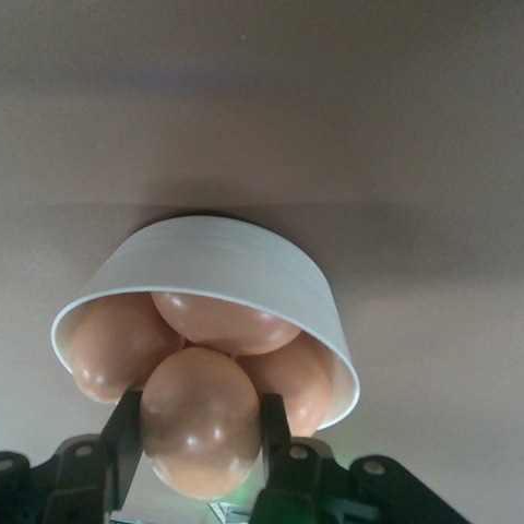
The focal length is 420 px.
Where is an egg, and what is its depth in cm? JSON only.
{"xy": [231, 328], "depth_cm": 13.5}
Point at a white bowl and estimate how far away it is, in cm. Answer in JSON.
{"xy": [226, 259], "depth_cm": 13.1}
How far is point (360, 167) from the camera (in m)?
0.135
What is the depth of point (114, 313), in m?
0.153
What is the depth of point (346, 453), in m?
0.334
